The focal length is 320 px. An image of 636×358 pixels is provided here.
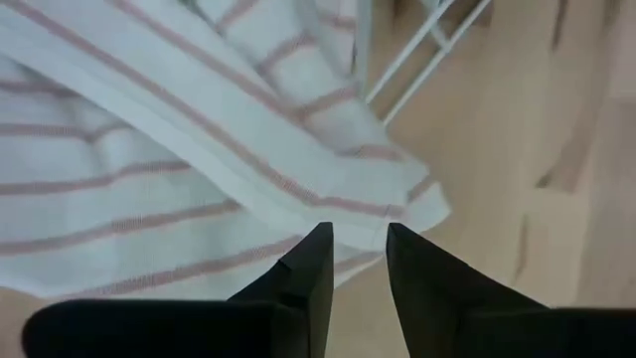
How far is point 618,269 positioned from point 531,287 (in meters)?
0.062

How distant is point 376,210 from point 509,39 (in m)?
0.155

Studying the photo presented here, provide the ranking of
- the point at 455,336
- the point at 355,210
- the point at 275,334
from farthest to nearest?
1. the point at 355,210
2. the point at 455,336
3. the point at 275,334

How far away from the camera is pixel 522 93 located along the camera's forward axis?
0.721ft

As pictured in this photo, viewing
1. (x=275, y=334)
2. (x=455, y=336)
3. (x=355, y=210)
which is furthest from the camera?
(x=355, y=210)

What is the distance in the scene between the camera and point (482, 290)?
0.203 ft

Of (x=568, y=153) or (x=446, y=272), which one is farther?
(x=568, y=153)

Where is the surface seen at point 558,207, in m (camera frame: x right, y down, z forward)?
(0.163, 0.017, 0.218)

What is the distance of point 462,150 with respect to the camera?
0.219 metres

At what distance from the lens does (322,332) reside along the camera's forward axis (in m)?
0.085

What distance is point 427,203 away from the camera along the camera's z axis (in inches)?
7.86

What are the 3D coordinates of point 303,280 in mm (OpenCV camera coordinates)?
(-4, 20, 66)

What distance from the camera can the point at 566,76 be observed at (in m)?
0.220

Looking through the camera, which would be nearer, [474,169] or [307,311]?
[307,311]

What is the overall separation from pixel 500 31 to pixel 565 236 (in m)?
0.148

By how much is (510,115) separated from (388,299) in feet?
0.494

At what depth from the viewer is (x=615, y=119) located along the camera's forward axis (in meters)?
0.220

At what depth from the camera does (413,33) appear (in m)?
0.221

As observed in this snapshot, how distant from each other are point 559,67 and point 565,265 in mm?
136

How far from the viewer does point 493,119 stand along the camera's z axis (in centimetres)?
21.9

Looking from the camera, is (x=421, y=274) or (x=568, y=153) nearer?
(x=421, y=274)

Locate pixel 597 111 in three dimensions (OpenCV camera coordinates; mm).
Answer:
(192, -49, 220)

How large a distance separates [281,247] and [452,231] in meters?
0.115
